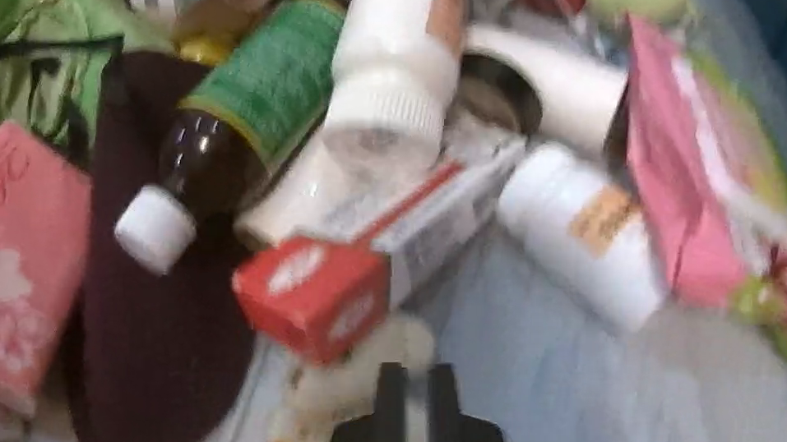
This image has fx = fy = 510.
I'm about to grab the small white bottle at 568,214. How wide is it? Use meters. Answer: 0.04 m
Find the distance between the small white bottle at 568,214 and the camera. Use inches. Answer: 7 in
